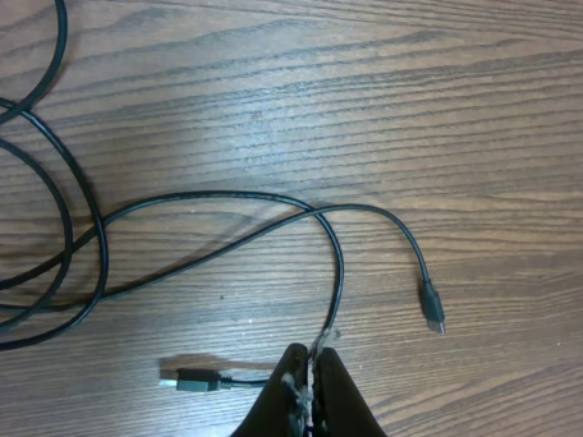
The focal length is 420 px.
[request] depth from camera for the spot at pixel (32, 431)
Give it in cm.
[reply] Approximately 27.8 centimetres.
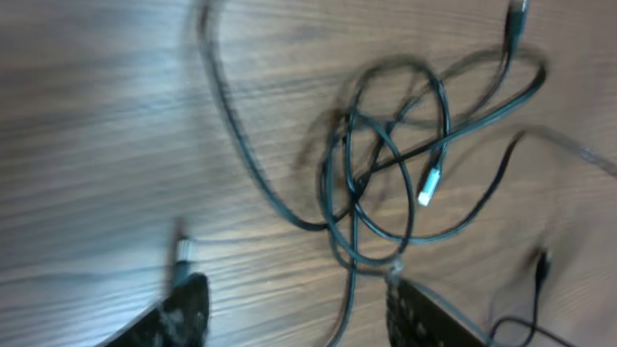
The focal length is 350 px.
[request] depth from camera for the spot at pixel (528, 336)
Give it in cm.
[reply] Approximately 45.6 centimetres.
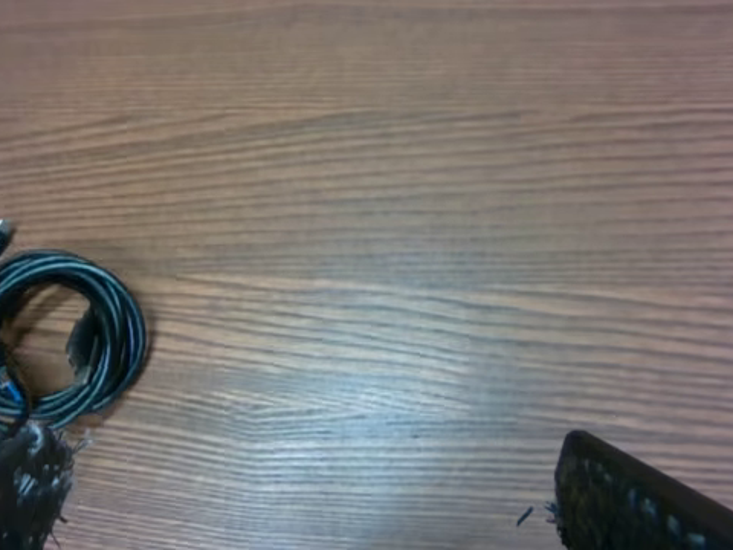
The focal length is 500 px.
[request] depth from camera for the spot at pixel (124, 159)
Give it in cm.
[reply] Approximately 32.1 centimetres.
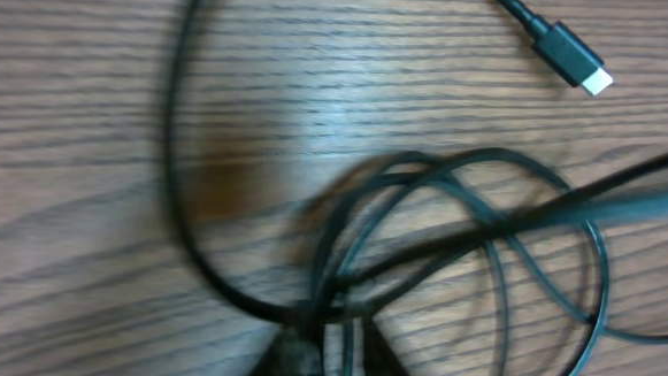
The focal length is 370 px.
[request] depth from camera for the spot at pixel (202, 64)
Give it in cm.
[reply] Approximately 12.4 centimetres.
